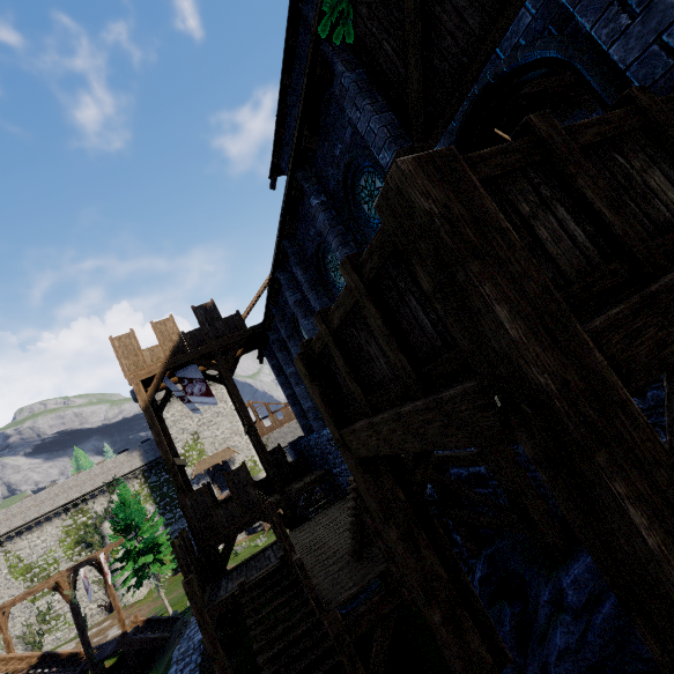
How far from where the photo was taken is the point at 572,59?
11.7 feet

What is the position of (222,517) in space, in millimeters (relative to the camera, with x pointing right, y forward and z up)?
(-4964, 15879, -7758)

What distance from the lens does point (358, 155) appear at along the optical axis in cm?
717

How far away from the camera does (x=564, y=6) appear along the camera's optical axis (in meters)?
3.57

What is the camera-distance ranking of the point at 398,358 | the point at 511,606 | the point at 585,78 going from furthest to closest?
the point at 511,606 > the point at 585,78 > the point at 398,358

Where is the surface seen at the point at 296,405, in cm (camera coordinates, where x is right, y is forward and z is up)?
(-235, 2112, -388)

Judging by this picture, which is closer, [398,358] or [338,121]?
[398,358]

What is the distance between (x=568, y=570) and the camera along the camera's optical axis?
454 cm

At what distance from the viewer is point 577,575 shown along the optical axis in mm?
4479

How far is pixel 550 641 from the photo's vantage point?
4532 mm

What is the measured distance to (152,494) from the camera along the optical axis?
46987 mm

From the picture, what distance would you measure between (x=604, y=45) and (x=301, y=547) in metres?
13.3

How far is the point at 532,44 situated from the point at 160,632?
31.6 meters

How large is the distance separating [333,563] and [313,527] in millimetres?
4559

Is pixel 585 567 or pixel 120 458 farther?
pixel 120 458

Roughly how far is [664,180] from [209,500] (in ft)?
57.4

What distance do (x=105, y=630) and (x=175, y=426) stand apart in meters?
21.0

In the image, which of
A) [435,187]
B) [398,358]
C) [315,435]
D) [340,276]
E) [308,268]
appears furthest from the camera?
[315,435]

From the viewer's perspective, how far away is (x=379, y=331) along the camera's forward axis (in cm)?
262

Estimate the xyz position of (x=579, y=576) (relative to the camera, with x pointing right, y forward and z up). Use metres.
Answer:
(2.85, 4.47, -2.82)

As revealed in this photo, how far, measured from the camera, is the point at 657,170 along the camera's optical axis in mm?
2365

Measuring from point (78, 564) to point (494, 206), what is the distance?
28478mm

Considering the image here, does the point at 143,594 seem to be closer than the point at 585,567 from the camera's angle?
No
